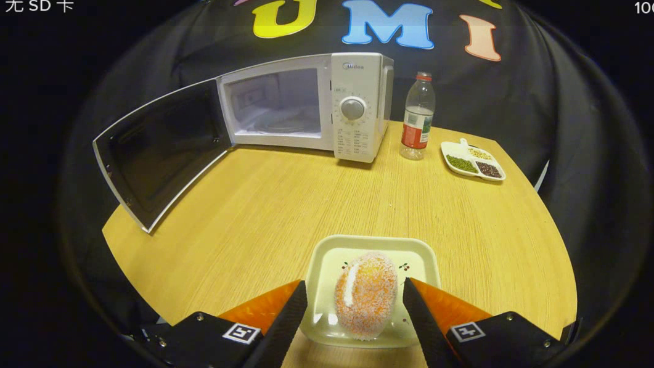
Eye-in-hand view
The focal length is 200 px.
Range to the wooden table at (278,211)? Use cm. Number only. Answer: 31.2
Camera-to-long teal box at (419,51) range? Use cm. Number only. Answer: not in view
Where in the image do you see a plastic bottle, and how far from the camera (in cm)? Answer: (416,118), 34.6 cm
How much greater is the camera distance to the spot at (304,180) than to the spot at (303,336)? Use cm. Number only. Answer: 22.4
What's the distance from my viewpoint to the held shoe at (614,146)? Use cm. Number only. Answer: not found
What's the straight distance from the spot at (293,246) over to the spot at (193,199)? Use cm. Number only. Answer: 27.3
